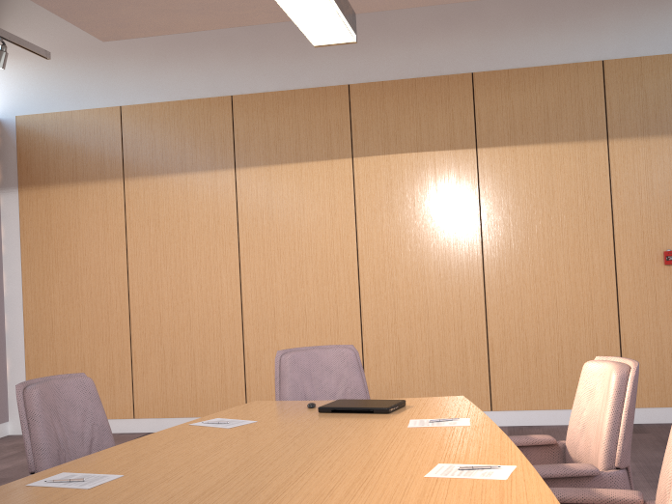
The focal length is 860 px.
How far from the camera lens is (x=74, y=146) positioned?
26.5 feet

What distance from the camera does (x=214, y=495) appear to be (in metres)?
2.30

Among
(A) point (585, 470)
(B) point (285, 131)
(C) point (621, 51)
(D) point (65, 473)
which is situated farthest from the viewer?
(B) point (285, 131)

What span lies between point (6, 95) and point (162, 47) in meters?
1.64

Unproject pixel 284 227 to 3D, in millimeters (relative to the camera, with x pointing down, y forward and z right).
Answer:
(-221, 7678, -463)

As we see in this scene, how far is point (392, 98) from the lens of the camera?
24.7ft

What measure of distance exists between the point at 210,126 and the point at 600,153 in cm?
344

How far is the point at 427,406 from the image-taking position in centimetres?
367

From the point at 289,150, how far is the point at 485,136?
1737 millimetres

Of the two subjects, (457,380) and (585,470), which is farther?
(457,380)

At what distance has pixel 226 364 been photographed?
7754 mm

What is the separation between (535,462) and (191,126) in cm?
525

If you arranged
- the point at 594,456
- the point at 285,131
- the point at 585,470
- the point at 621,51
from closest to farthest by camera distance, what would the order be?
the point at 585,470, the point at 594,456, the point at 621,51, the point at 285,131

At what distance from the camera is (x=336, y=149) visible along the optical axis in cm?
760

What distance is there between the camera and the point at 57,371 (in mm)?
8073

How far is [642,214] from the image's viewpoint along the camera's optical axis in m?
7.09

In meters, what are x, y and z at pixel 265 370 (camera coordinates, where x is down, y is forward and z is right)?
(1.06, 7.68, -0.64)

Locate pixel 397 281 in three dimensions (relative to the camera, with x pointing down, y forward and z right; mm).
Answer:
(257, 7472, 535)

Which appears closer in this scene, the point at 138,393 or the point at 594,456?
the point at 594,456

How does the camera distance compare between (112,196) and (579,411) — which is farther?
(112,196)

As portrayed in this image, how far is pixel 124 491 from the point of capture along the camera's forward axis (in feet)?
7.89

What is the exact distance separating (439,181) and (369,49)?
1329 mm

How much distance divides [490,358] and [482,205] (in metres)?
1.31
